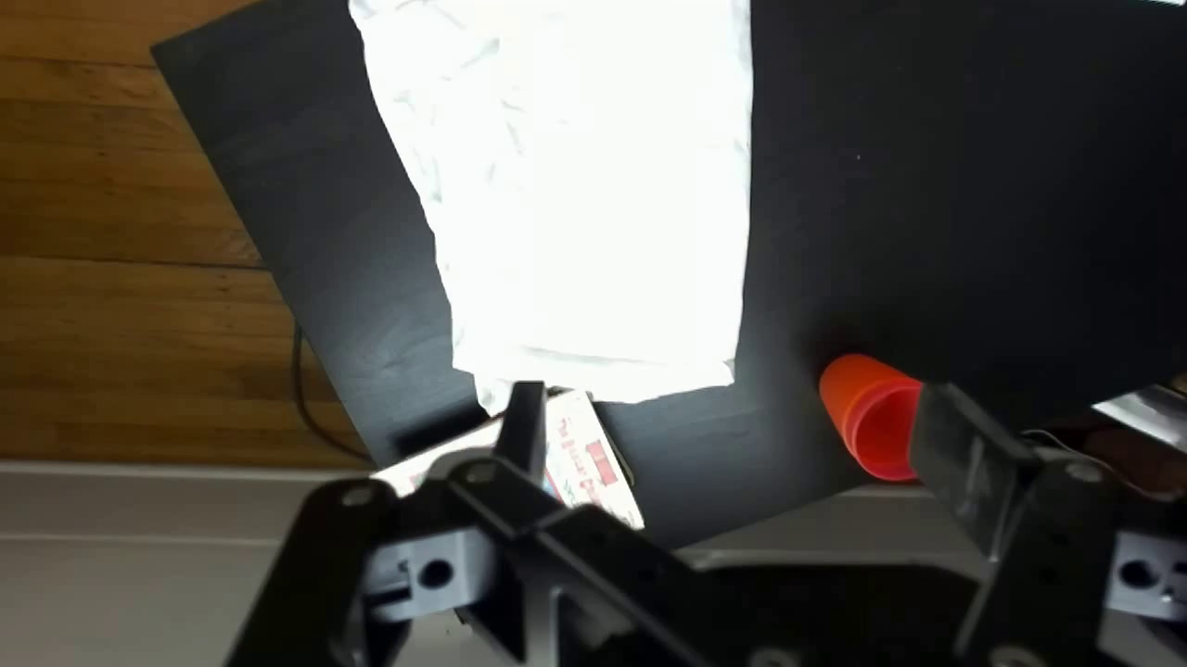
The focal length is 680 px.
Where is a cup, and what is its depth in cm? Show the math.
Location: (857, 409)
Endpoints: (864, 470), (872, 358)
Span in pixels = √((872 − 864)² + (470 − 358)²) = 112 px
True span ≈ 9.3 cm
Depth = focal length × true span ÷ span in pixels = 680 × 9.3 ÷ 112 = 56.5 cm
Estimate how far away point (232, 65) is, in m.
0.50
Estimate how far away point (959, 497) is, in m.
0.14
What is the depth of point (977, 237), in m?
0.56
